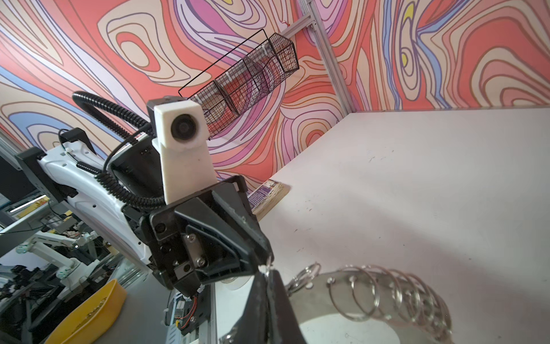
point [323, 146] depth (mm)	726
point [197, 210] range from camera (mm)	153
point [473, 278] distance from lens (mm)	231
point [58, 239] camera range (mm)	911
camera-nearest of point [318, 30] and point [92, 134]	point [92, 134]
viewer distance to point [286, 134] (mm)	795
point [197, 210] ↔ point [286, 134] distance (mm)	679
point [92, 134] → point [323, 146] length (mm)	770
